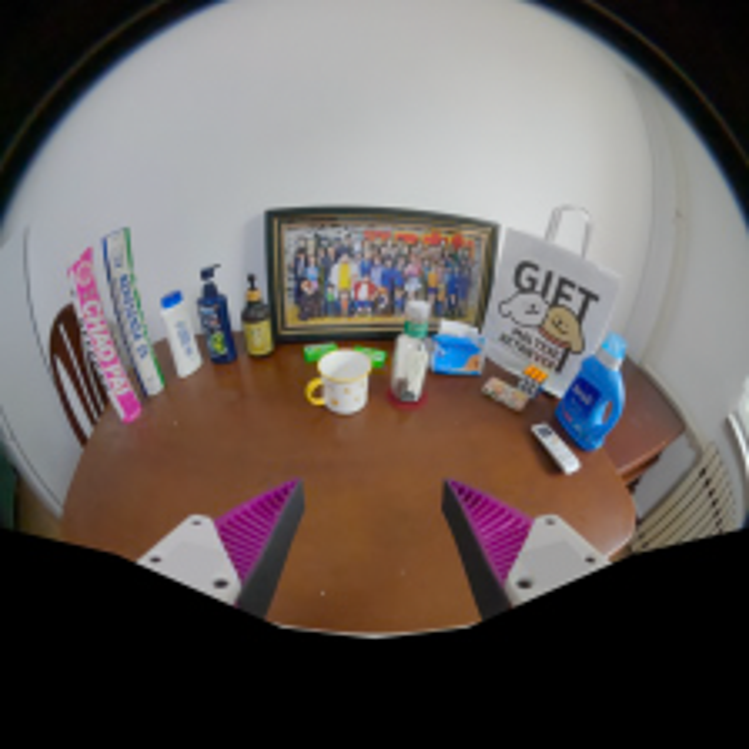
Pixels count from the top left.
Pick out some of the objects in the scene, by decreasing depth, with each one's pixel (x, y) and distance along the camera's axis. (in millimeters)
1. framed group photo: [332, 272], 680 mm
2. blue tissue pack: [453, 356], 660 mm
3. white mug: [346, 376], 576 mm
4. white bottle: [185, 356], 576 mm
5. white gift bag: [553, 309], 560 mm
6. dark blue pump bottle: [212, 305], 555 mm
7. white remote control: [543, 433], 516 mm
8. clear glass bottle: [412, 342], 506 mm
9. blue detergent bottle: [596, 382], 448 mm

